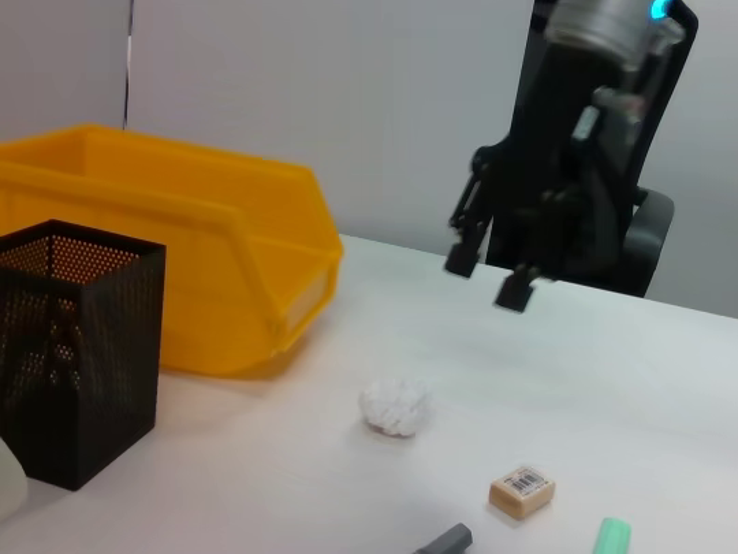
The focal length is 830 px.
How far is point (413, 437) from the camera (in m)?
0.51
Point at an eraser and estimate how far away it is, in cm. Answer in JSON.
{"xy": [524, 491], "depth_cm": 44.6}
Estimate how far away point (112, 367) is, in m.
0.42
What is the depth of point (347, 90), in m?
0.85
